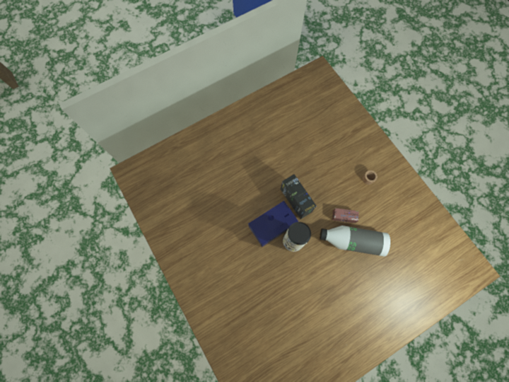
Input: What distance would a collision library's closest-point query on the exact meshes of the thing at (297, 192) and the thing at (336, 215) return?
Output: 5.5 centimetres.
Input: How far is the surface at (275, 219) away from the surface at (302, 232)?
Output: 11.8 centimetres.
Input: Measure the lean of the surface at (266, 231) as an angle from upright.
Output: 90 degrees.
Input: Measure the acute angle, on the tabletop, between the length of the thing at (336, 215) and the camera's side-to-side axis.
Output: 7 degrees.
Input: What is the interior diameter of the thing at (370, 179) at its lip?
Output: 2.5 centimetres.
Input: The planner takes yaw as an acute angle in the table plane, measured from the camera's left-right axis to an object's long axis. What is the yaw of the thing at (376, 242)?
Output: 9 degrees.
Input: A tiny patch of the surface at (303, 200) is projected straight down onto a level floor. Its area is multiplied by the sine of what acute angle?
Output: 90 degrees.
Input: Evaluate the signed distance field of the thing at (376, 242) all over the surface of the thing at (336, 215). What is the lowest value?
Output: 1.9 centimetres.
